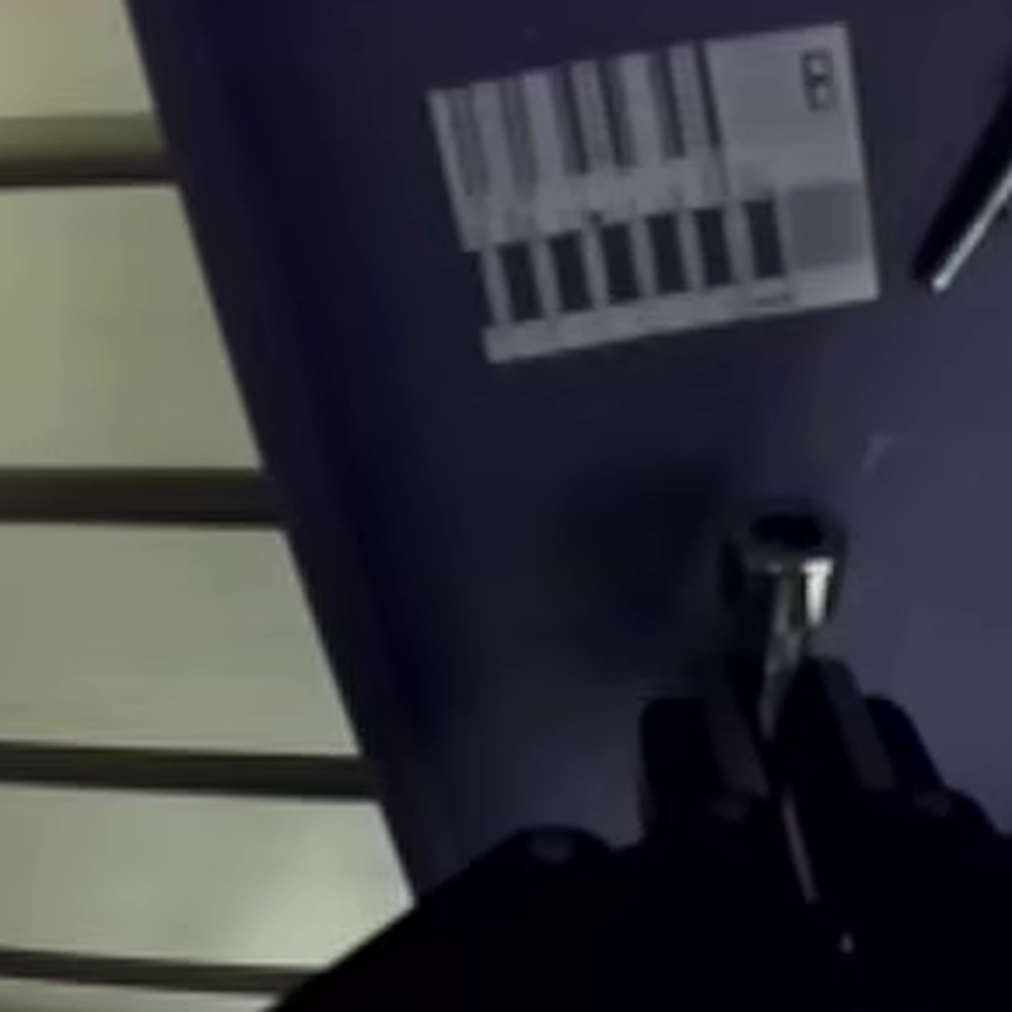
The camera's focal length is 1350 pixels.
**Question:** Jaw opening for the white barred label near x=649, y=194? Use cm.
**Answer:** 5.0 cm

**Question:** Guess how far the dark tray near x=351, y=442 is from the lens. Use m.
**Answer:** 0.173 m

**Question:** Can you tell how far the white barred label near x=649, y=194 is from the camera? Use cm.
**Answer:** 15.7 cm

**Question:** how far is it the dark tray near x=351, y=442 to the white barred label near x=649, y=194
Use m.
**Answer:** 0.050 m

